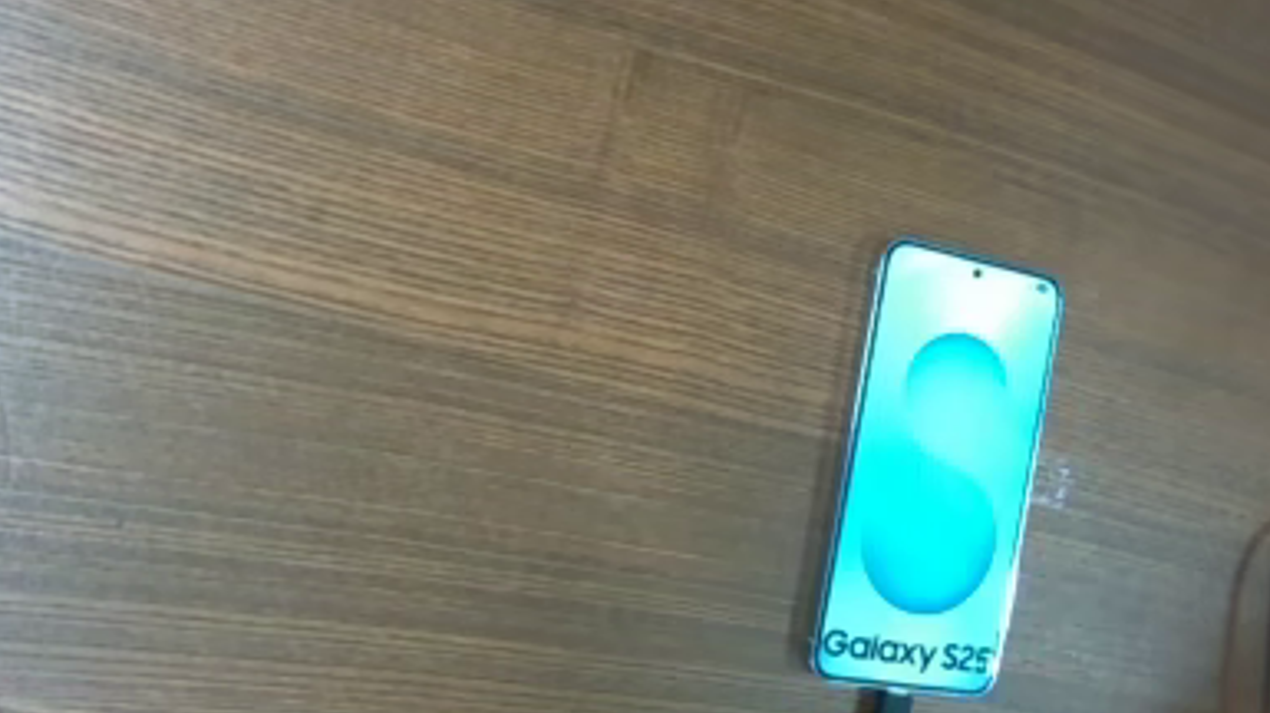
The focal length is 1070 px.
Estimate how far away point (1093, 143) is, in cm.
38.2
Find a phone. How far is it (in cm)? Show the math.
Location: (921, 569)
Endpoints: (902, 688), (974, 258)
Size in the image = sqrt((974 - 902)^2 + (688 - 258)^2) = 436 px
Physical size: about 14.5 cm
Depth = focal length * physical size / size in the image = 1070 * 14.5 / 436 = 35.6 cm
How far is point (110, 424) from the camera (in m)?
0.287
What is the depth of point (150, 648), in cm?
29.2
